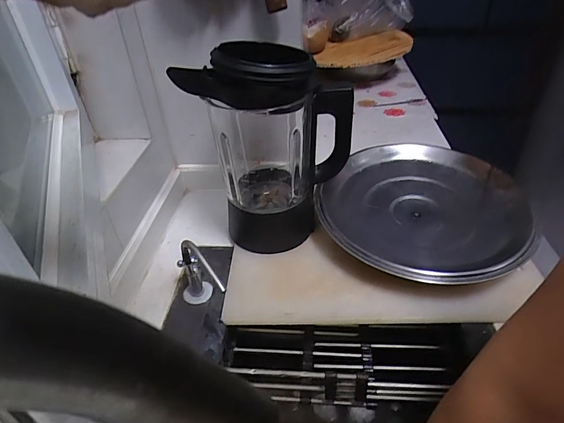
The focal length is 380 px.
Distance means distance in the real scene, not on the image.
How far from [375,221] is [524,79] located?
120.0 centimetres

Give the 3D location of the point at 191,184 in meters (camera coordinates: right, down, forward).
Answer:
(-0.182, -0.053, 0.763)

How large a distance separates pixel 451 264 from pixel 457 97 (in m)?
0.992

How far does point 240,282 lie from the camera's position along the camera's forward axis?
559 mm

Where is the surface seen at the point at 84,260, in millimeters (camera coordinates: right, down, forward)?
(-169, 42, 325)

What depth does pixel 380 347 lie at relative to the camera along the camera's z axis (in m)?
0.569

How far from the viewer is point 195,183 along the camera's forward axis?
76.2cm

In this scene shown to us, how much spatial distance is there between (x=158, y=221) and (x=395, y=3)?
0.803 m

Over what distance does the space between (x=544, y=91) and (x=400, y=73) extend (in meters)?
0.748

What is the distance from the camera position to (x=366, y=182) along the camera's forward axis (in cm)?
66.3

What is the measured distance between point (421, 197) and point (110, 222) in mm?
504

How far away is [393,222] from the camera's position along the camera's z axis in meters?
0.616

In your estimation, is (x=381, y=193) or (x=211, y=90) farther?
(x=381, y=193)

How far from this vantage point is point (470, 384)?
32.4 centimetres

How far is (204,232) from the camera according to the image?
2.259 ft

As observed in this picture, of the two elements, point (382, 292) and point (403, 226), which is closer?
point (382, 292)

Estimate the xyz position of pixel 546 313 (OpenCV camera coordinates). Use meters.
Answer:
(0.207, 0.080, 0.297)

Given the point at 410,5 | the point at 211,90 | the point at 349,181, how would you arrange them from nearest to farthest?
the point at 211,90 < the point at 349,181 < the point at 410,5

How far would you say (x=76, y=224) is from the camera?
35.7 cm

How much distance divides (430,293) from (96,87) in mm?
614

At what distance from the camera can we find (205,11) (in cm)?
52.0

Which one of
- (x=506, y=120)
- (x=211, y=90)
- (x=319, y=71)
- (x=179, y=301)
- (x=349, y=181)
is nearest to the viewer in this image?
(x=211, y=90)
